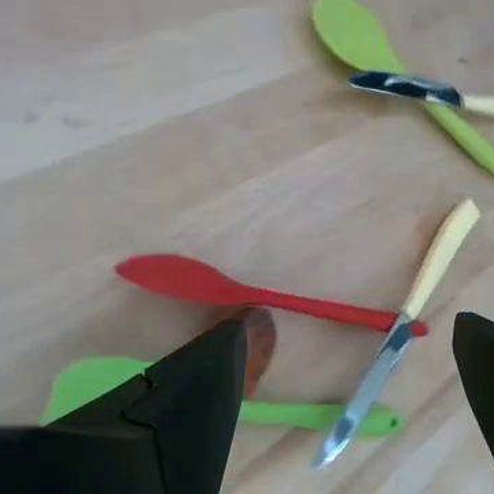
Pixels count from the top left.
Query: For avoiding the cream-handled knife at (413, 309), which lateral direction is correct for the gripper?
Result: left
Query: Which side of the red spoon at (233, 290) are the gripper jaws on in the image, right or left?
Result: right
